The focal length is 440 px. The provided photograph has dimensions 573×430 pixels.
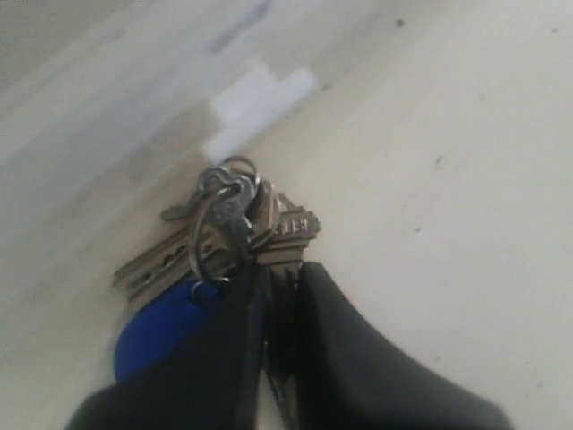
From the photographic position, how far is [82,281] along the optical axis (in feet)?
0.417

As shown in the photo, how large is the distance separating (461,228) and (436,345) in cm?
3.5

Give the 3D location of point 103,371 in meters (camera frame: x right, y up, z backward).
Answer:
(-0.051, -0.049, -0.125)

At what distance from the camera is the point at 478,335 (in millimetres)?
128

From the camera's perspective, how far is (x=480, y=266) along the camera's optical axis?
0.428ft

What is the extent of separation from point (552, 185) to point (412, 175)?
42 millimetres

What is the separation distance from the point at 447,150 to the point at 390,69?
3.0 cm

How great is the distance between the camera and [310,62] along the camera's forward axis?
135 mm

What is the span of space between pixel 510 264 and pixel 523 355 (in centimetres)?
2.6

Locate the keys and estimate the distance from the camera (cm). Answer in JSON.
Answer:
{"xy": [237, 225], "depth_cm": 11.8}

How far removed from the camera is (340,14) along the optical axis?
0.137m

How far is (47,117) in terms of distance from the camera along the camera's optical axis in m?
0.131

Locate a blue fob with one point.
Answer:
(162,327)

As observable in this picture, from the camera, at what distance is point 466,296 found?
0.424 ft

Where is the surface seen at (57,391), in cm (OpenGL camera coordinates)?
(-6.3, -5.5, -12.4)

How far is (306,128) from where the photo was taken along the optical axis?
133mm
